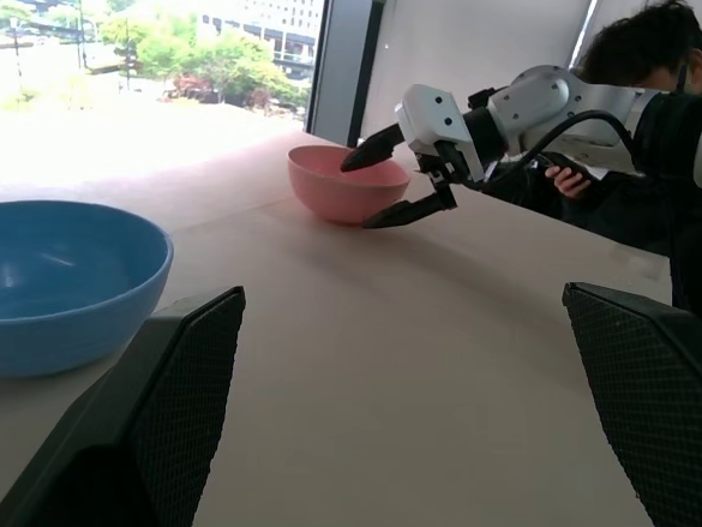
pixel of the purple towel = Not found.
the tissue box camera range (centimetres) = Not visible.
pink bowl in frame = Yes.
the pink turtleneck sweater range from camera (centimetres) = Pink turtleneck sweater not found.
